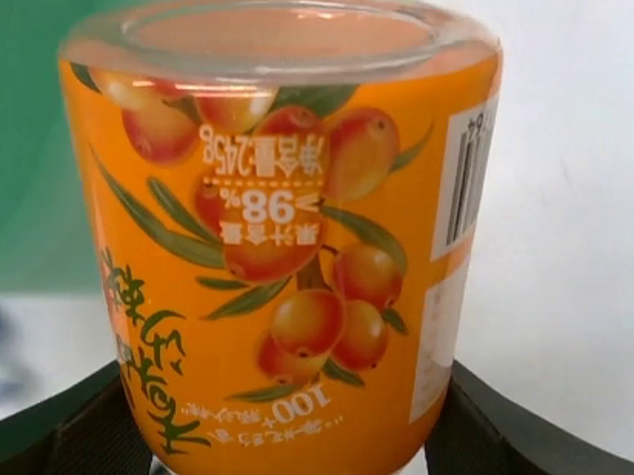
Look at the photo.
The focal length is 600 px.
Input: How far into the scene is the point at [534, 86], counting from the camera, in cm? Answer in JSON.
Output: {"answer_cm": 39.9}
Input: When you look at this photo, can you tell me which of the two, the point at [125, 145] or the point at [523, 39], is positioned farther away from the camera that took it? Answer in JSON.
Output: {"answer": "point at [523, 39]"}
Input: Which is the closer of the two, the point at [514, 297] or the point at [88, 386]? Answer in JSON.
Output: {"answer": "point at [88, 386]"}
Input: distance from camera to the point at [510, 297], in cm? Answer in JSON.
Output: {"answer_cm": 38.2}
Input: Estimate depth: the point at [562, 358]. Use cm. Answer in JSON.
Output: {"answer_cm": 37.0}
